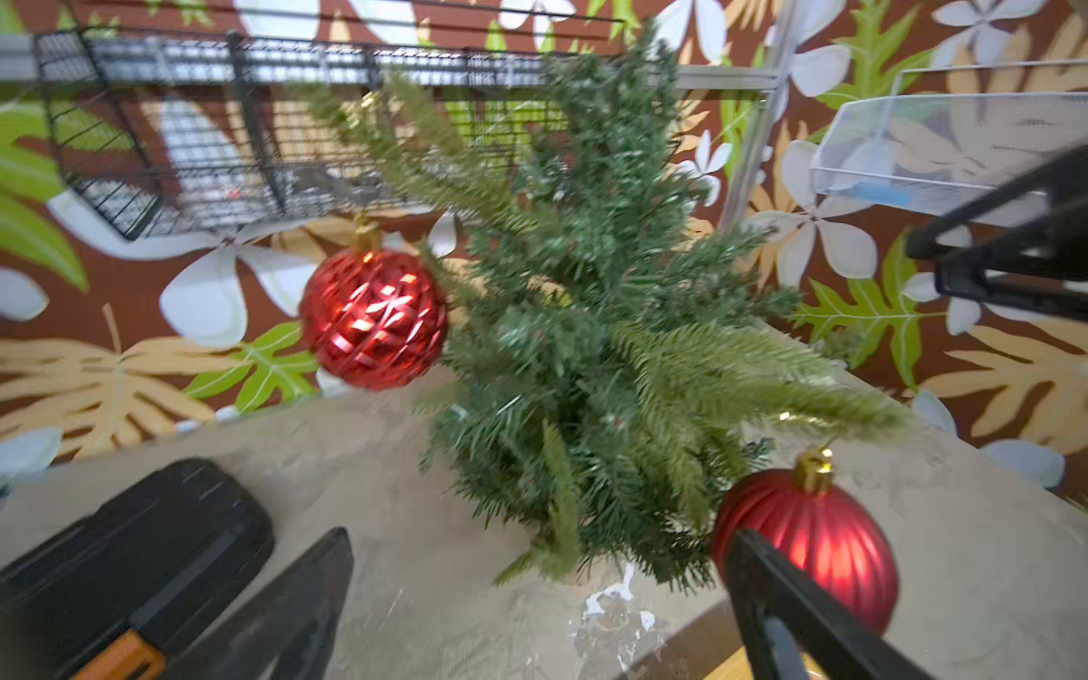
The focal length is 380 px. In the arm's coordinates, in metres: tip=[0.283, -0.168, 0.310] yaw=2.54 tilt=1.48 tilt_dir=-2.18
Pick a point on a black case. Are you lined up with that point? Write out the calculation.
Black case: pixel (134, 559)
Going straight down, the gripper lands: below the picture
Error right in the picture ~ -0.321 m
Error up in the picture ~ 0.121 m
Picture right, in the arm's axes = (cos(yaw), sin(yaw)) = (cos(2.54), sin(2.54)) = (-0.824, 0.566)
Picture up, in the arm's axes = (-sin(yaw), cos(yaw)) = (-0.566, -0.824)
Move = error right * picture right + error up * picture up = -0.321 * (-0.824, 0.566) + 0.121 * (-0.566, -0.824) = (0.196, -0.281) m
Goal = tip + move = (0.283, -0.168) + (0.196, -0.281) = (0.479, -0.449) m
Distance to move = sqrt(0.196**2 + (-0.281)**2) = 0.343 m
Lined up (within 0.02 m)? 0.343 >= 0.02, so no
